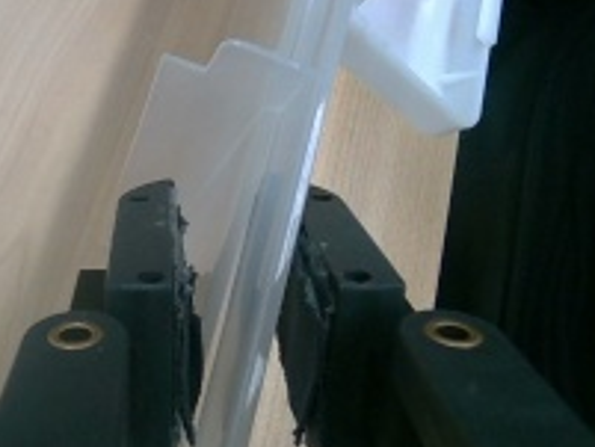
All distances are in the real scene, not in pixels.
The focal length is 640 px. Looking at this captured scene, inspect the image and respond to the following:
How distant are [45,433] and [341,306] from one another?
40mm

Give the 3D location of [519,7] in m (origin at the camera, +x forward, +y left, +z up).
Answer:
(0.356, -0.110, 0.110)

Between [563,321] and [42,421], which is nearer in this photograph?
[42,421]

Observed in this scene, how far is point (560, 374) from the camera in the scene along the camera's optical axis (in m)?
0.23

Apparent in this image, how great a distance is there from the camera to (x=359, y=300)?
0.08 m

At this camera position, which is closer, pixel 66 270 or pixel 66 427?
pixel 66 427

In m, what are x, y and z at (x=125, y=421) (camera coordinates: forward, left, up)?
(0.062, 0.017, -0.020)

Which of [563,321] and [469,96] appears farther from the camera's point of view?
[563,321]

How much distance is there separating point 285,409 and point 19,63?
0.13m

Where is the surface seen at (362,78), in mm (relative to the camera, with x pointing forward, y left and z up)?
(139, -13, 30)

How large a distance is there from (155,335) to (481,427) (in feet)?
0.13

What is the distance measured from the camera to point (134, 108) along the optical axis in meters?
0.19

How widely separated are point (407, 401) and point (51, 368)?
0.04 meters

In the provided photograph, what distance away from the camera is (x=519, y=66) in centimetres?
30.6

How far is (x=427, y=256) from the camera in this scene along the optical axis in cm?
21.7

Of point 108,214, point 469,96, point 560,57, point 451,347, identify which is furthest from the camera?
point 560,57

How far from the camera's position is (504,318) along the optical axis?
243 mm

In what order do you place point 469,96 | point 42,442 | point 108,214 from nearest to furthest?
point 42,442
point 469,96
point 108,214

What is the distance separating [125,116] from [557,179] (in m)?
0.16

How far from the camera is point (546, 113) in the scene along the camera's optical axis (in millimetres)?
277

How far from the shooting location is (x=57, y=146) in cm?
18.0

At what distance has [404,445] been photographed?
0.08 metres
